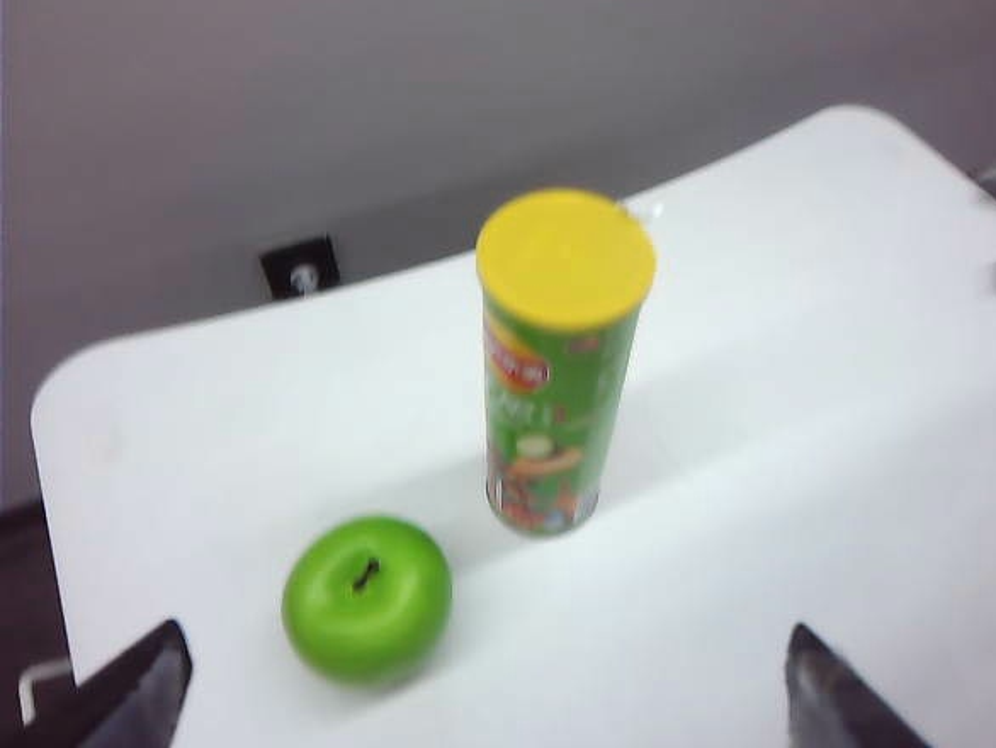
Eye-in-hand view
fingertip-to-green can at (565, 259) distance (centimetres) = 21.5
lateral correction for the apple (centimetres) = 8.0 to the left
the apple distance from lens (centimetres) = 35.3
